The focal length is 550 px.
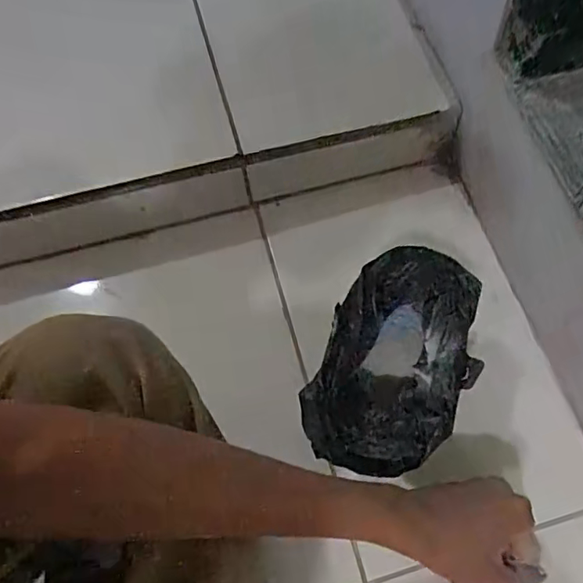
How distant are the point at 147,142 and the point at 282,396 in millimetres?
429

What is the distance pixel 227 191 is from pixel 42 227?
0.638 feet

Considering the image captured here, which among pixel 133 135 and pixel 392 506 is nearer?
pixel 392 506

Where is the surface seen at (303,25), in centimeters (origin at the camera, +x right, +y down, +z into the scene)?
(1.3, -25.2, 53.8)

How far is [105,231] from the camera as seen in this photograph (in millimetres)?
618

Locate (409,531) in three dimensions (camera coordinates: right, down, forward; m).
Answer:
(0.081, 0.164, 0.361)

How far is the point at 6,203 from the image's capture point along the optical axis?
568mm

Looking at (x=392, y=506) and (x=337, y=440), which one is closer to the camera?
(x=392, y=506)

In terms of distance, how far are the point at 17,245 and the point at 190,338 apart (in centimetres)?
21.6

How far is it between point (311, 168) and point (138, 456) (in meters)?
0.39

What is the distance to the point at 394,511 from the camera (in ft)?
1.19

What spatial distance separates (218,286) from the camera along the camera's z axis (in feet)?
2.11

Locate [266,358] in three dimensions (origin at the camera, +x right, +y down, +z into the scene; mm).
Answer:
(-32, 88, 727)

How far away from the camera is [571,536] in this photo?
0.45m

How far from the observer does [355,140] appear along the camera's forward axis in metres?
0.59

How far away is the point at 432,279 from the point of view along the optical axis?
1.510 ft

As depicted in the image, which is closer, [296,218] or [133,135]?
[133,135]

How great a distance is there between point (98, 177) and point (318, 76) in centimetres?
28.1

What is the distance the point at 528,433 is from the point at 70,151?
0.47 m

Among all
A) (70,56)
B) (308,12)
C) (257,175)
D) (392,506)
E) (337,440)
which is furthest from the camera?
(257,175)

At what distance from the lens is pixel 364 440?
41.0 centimetres

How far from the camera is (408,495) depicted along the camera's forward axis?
37.5 centimetres

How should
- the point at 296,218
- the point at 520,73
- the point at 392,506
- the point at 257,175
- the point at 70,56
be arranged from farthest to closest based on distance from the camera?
the point at 296,218 → the point at 257,175 → the point at 520,73 → the point at 392,506 → the point at 70,56
